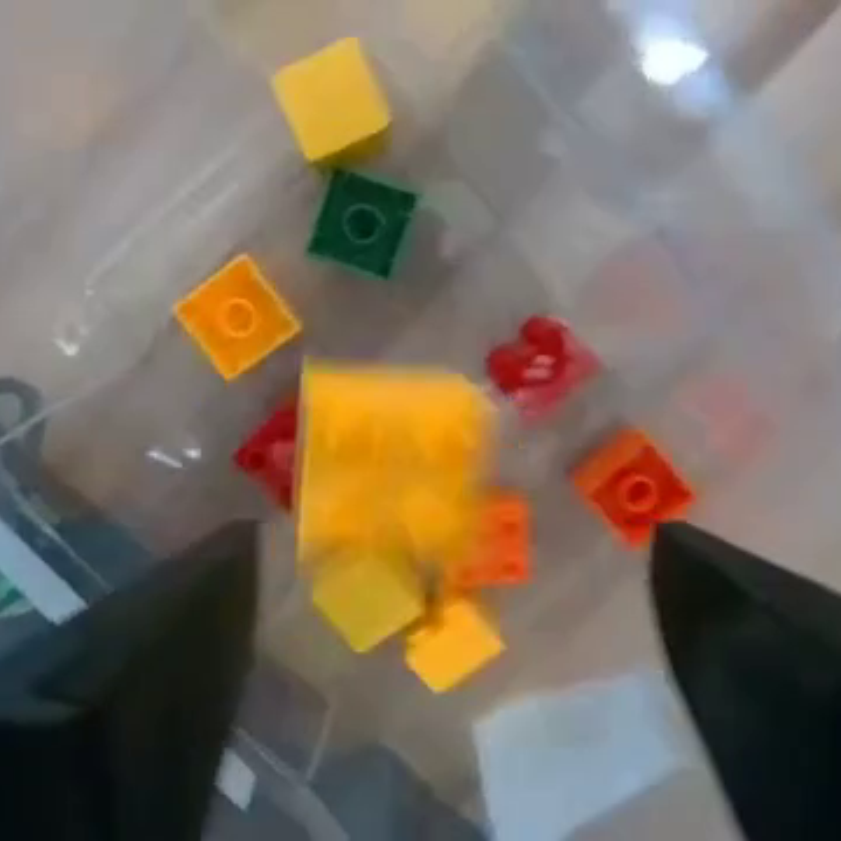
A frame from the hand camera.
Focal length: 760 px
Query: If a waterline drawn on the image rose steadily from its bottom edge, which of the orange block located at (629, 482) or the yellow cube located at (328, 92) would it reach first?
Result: the orange block
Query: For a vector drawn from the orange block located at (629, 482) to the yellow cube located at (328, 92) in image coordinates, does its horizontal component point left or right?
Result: left
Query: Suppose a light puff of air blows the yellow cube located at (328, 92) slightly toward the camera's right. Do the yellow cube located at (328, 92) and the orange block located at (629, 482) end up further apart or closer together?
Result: closer together
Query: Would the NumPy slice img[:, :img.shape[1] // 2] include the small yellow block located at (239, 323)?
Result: yes
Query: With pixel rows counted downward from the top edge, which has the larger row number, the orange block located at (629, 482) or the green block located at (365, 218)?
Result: the orange block
